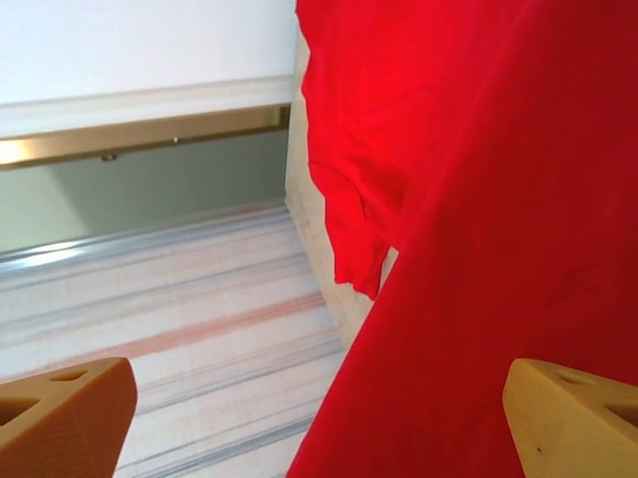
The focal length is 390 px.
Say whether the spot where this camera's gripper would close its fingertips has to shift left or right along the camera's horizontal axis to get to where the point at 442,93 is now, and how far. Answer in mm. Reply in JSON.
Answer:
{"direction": "right", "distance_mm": 95}

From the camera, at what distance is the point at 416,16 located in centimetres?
30.8

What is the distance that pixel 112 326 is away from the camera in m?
0.76

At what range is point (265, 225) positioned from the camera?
932 millimetres

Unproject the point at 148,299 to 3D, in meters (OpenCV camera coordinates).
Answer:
(-0.345, 0.128, 0.801)

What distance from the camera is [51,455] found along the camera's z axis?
68 mm

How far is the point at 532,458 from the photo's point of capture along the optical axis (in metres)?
0.08

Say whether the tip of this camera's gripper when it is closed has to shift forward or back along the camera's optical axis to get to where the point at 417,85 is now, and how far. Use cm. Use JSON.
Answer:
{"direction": "forward", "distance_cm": 23.2}

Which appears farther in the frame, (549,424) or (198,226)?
(198,226)

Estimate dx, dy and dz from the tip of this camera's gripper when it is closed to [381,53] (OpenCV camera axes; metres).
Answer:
(0.060, -0.206, 0.273)

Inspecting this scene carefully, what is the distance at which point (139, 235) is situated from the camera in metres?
0.86

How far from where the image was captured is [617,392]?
74 mm

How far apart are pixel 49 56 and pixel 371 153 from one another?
53.0 centimetres

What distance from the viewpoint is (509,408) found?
9.3 centimetres

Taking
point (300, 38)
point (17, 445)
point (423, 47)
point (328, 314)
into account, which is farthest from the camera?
point (328, 314)

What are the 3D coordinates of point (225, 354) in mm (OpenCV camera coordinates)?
(-176, 227, 758)

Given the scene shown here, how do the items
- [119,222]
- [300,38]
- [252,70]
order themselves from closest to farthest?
[300,38] < [252,70] < [119,222]

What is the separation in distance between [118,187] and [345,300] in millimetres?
619

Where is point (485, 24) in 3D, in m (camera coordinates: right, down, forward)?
(0.107, -0.134, 0.245)

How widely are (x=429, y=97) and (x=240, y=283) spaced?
0.62m

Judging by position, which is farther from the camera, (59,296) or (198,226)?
(198,226)

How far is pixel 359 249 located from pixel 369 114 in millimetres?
186

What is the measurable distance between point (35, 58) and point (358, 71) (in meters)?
0.51

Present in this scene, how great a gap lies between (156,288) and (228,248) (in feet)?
0.57

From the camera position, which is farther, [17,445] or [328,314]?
[328,314]

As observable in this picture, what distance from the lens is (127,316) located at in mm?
776

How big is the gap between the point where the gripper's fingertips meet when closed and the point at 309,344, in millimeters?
716
